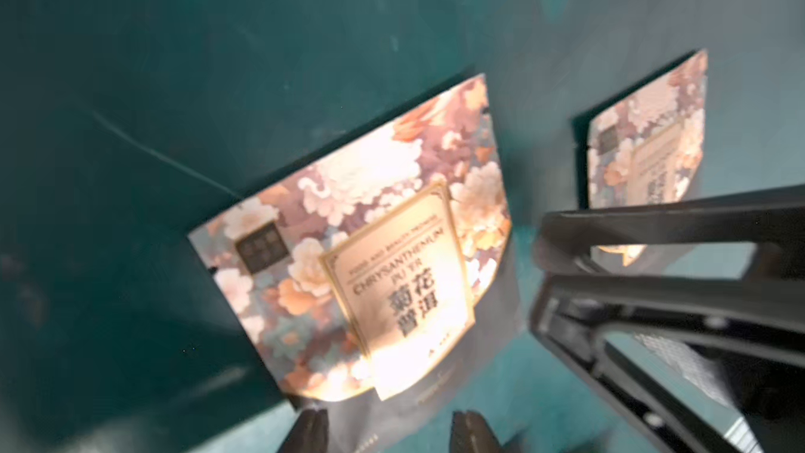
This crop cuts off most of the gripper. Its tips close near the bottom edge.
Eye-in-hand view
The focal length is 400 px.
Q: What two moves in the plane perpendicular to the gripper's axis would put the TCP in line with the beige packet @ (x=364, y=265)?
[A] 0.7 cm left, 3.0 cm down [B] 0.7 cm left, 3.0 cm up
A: B
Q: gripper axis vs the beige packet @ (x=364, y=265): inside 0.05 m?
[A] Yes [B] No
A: A
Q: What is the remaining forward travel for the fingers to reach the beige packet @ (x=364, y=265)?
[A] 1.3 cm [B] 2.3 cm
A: B
